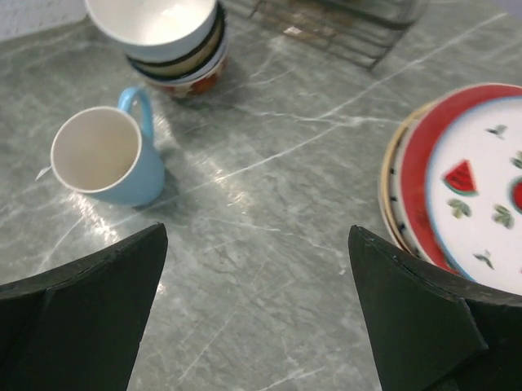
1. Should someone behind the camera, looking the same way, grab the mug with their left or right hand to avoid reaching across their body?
left
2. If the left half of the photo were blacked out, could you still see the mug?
no
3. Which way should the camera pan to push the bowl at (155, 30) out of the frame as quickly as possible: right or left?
right
